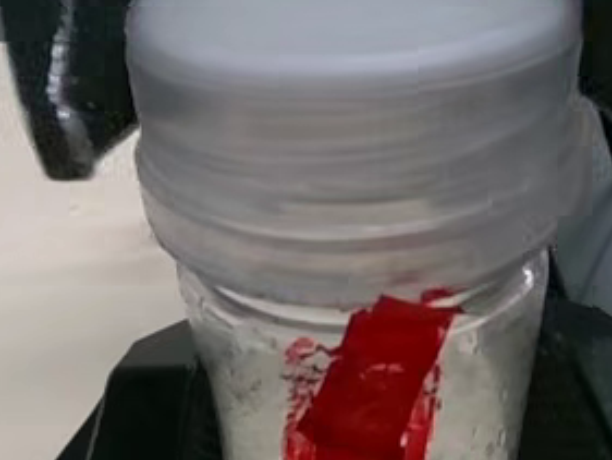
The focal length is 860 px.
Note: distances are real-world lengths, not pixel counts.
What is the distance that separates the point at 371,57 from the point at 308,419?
3.0 cm

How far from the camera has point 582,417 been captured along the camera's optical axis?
0.068m

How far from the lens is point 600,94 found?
6.6 centimetres

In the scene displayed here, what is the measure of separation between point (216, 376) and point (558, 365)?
2.9 cm

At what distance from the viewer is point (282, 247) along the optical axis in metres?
0.060

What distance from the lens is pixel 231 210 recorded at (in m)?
0.062

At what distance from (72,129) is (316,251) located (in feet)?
0.066

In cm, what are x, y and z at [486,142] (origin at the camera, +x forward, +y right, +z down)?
(5.9, 1.2, -0.6)

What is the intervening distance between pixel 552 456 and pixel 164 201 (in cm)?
3.9

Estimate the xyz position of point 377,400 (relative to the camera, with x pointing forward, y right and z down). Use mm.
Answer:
(67, 5, 13)

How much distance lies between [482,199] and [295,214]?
0.51 inches

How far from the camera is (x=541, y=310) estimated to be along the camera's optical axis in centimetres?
7.6

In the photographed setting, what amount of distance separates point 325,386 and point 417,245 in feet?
0.047

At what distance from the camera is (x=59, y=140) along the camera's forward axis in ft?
0.210

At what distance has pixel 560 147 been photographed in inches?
2.48

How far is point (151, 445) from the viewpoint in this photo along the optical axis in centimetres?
6.7

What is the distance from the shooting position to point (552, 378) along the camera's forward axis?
0.245ft

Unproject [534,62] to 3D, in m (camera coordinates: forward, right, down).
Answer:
(0.058, 0.015, -0.011)
